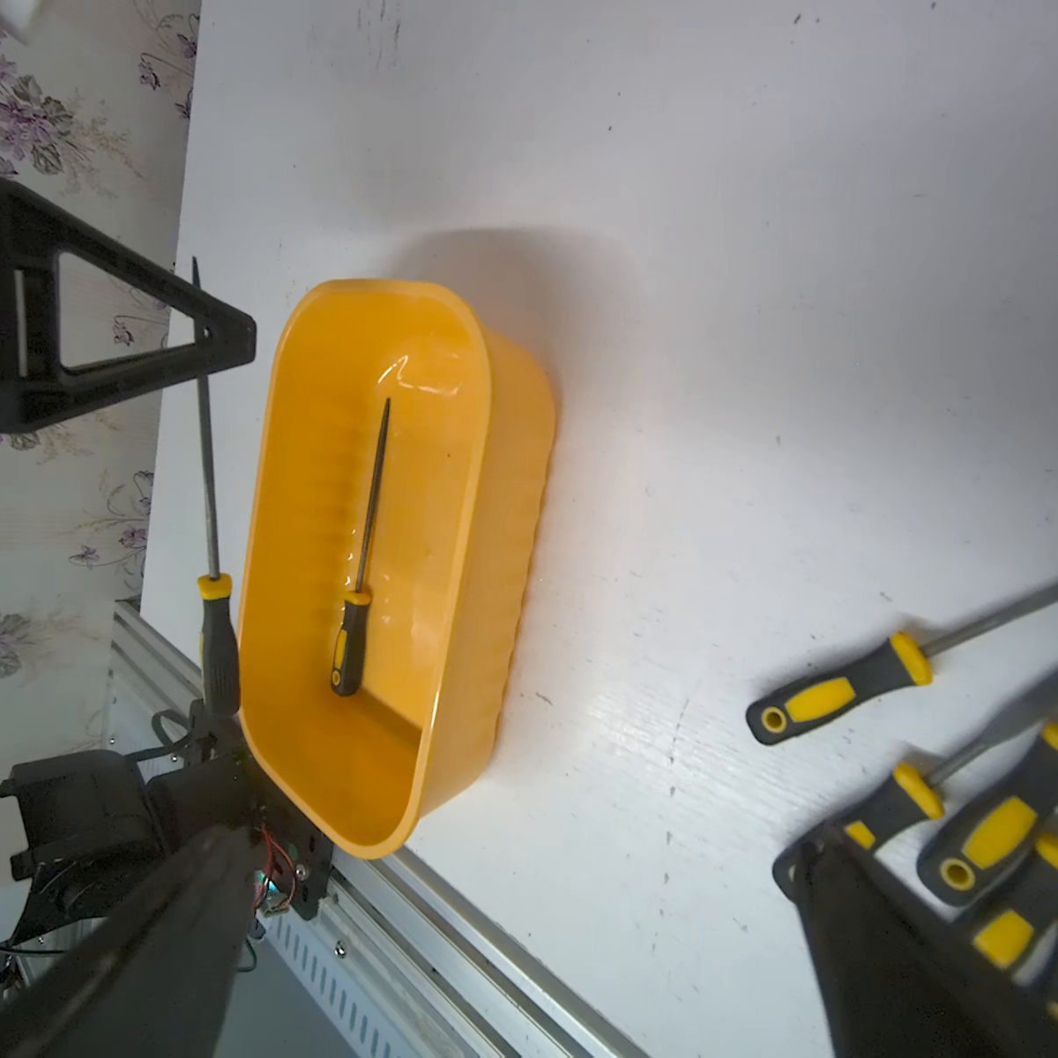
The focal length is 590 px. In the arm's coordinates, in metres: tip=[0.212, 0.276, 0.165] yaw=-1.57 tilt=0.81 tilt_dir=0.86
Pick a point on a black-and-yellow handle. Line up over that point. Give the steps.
Black-and-yellow handle: at (815, 699)
Going straight down, the gripper lands at: (775, 687)
Offset right in the picture ≈ 0.014 m
Offset up in the picture ≈ -0.001 m
Picture right, in the arm's axes = (cos(yaw), sin(yaw)) = (cos(-1.57), sin(-1.57)) = (0.001, -1.000)
Picture up, in the arm's axes = (-sin(yaw), cos(yaw)) = (1.000, 0.001)
Move = offset right * picture right + offset up * picture up = 0.014 * (0.001, -1.000) + (-0.001) * (1.000, 0.001) = (-0.001, -0.014) m
Target = tip + move = (0.212, 0.276) + (-0.001, -0.014) = (0.211, 0.262) m
Distance to move = sqrt((-0.001)^2 + (-0.014)^2) = 0.014 m
Lined up to begin with (within 0.02 m)? 0.014 < 0.02, so yes
